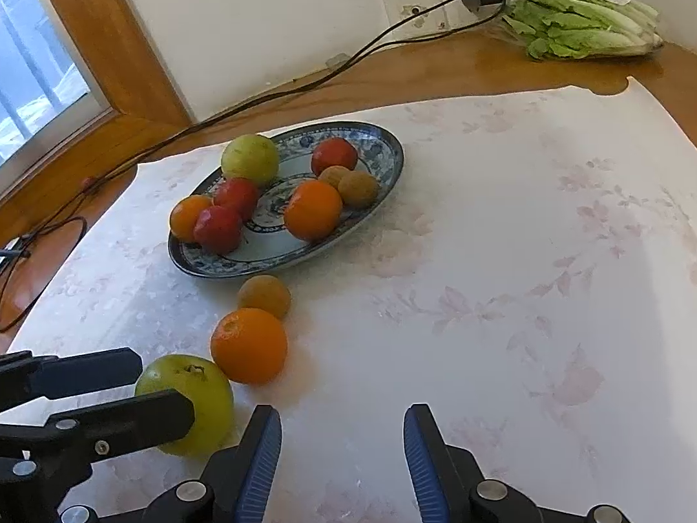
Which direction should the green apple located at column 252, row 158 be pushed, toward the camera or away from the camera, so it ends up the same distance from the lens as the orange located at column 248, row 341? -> Toward the camera.
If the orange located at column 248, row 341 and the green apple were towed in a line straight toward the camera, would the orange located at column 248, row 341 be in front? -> Yes.
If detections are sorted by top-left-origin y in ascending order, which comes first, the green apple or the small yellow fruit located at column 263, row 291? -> The green apple.
